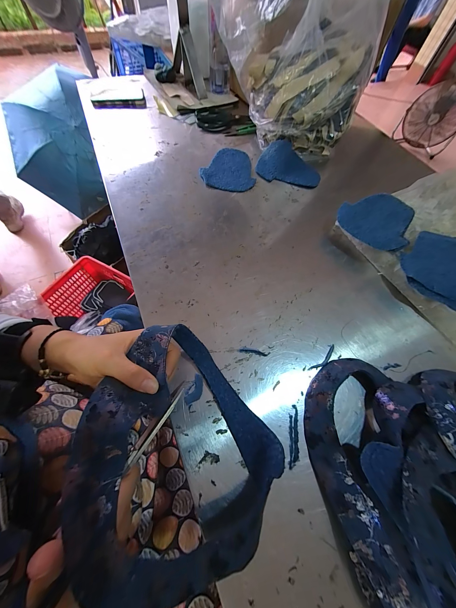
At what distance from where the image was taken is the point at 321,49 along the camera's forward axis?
0.457 m

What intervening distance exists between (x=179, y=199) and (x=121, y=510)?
49.0 cm

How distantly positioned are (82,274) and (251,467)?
1207mm

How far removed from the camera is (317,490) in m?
0.245

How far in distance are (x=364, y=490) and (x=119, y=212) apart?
573mm

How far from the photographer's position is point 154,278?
0.359 metres

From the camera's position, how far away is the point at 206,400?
0.280 metres

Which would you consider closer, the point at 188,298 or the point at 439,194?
the point at 188,298

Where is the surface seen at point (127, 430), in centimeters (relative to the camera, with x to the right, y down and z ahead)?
(-8.3, 10.5, 17.5)

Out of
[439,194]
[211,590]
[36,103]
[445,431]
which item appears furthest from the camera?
[36,103]

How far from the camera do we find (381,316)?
356 millimetres

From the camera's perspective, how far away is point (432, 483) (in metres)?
0.221

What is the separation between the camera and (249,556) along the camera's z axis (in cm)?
19.3

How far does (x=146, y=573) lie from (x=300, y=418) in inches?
7.93

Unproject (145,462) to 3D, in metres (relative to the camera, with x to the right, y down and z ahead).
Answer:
(-0.137, 0.264, 0.353)

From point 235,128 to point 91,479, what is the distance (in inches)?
30.90

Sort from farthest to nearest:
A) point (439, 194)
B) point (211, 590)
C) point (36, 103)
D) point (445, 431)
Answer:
point (36, 103) > point (439, 194) > point (211, 590) > point (445, 431)

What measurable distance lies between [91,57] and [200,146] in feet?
5.784

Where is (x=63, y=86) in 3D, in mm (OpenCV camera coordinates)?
(-969, -1277, 1247)

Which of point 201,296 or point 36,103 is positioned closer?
point 201,296

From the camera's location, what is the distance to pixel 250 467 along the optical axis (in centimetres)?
24.7

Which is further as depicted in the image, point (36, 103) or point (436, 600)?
point (36, 103)

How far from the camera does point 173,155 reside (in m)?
0.531
